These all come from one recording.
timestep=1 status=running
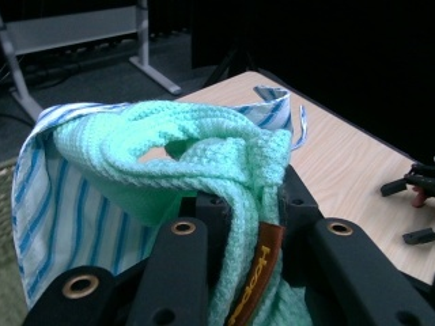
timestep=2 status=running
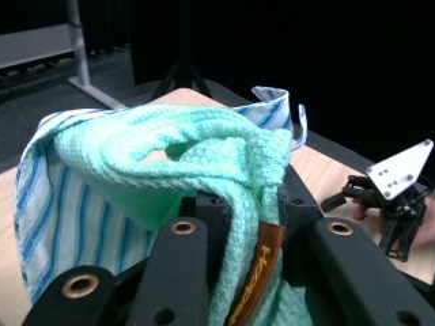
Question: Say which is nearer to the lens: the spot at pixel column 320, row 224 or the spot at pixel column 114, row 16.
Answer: spot at pixel column 320, row 224

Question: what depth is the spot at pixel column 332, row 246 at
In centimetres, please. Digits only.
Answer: 6.5

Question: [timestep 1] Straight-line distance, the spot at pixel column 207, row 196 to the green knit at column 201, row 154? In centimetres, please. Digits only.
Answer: 1.7

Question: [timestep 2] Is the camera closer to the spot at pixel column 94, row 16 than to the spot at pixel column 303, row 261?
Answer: no

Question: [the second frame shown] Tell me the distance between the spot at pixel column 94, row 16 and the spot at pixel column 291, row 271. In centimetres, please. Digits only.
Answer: 237.7

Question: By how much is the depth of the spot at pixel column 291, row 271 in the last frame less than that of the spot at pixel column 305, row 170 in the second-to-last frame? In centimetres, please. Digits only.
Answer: 45.1

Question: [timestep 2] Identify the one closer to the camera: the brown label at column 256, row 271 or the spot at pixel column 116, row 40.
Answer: brown label at column 256, row 271

